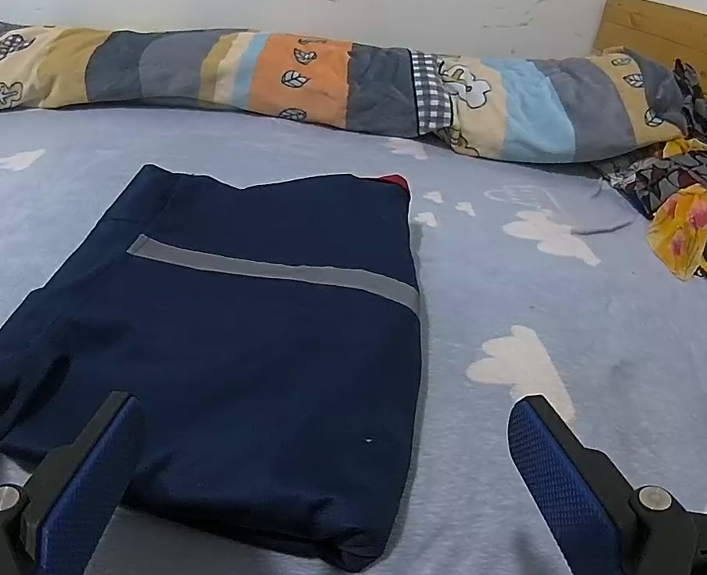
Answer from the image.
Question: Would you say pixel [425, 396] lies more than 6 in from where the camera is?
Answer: yes

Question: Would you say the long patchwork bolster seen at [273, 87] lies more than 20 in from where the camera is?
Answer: yes

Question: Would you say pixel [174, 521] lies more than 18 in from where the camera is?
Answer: no

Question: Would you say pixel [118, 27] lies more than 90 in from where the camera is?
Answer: no

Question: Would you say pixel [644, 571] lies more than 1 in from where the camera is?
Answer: yes

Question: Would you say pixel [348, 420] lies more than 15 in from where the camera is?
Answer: no

